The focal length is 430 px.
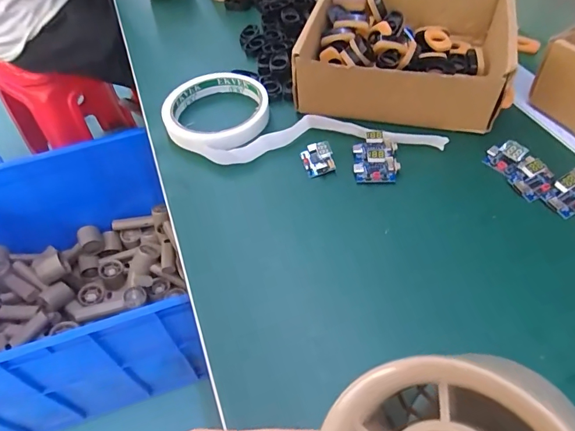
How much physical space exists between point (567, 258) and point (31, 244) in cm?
110.4

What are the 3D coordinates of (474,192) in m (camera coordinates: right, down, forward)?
(0.134, -0.017, 0.309)

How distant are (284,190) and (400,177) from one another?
0.088 m

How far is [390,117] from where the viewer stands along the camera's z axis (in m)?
0.349

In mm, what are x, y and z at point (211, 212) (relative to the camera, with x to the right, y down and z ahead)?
(-60, -3, 340)

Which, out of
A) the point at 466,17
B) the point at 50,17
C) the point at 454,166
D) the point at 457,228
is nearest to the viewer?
the point at 457,228

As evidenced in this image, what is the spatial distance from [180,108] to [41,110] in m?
0.818

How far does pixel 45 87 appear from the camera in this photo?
38.02 inches

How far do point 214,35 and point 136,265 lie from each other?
668mm

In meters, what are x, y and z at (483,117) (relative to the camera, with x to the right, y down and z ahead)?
(0.153, -0.076, 0.334)

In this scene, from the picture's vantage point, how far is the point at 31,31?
0.852 metres

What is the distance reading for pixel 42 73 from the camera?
0.931 m

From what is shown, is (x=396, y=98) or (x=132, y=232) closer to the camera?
(x=396, y=98)

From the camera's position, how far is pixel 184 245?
0.343m

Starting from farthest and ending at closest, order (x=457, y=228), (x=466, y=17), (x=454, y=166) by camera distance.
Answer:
(x=466, y=17)
(x=454, y=166)
(x=457, y=228)

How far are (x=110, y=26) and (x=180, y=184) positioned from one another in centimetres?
64.4

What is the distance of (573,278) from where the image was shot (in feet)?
0.848

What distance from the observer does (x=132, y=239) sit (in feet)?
3.561

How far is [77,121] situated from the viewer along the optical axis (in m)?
1.083

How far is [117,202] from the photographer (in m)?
1.039

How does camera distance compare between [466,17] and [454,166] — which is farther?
[466,17]

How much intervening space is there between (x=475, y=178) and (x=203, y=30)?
37.1cm

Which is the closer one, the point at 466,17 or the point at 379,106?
the point at 379,106
